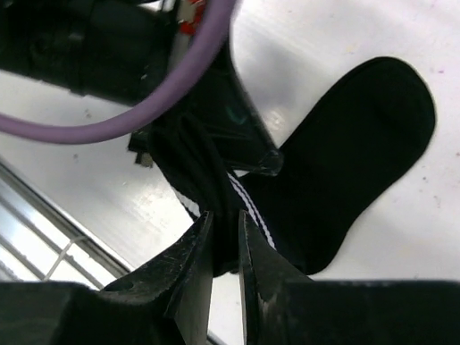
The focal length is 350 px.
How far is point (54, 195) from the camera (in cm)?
32.0
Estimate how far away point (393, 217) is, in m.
0.277
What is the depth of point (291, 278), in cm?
8.0
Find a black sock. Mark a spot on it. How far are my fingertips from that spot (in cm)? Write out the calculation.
Where the fingertips would meet: at (226, 220), depth ≈ 14.9 cm
Black sock: at (367, 131), depth ≈ 28.1 cm
Ahead = object depth - fingertip depth = 28.1 - 14.9 = 13.2 cm
Right of the fingertips ≈ 10.9 cm
Down from the fingertips ≈ -5.5 cm
Straight-line distance = √(ahead² + right² + down²) = √(13.2² + 10.9² + (-5.5)²) = 18.0 cm
